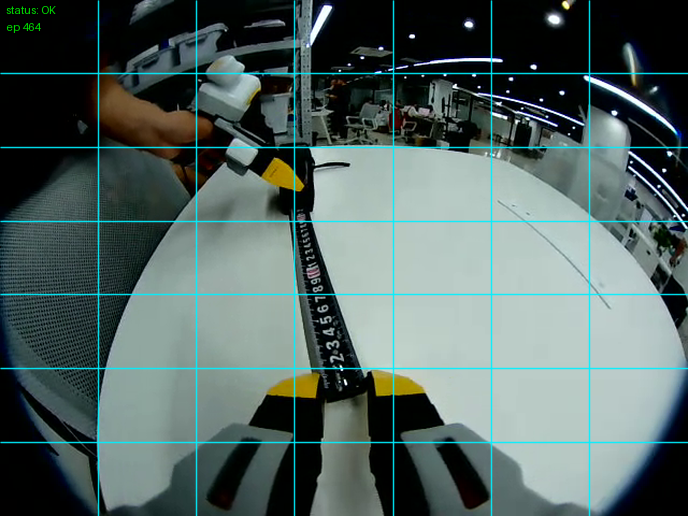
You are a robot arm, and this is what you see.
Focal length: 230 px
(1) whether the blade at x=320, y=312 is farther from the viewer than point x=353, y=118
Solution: No
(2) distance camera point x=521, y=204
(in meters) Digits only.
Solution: 0.37
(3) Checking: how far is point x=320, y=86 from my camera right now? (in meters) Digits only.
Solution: 4.04
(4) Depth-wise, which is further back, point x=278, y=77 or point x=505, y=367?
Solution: point x=278, y=77
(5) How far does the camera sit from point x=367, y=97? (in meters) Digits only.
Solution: 4.66
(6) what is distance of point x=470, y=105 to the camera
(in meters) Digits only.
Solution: 4.09
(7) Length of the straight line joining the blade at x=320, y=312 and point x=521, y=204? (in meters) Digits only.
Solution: 0.47
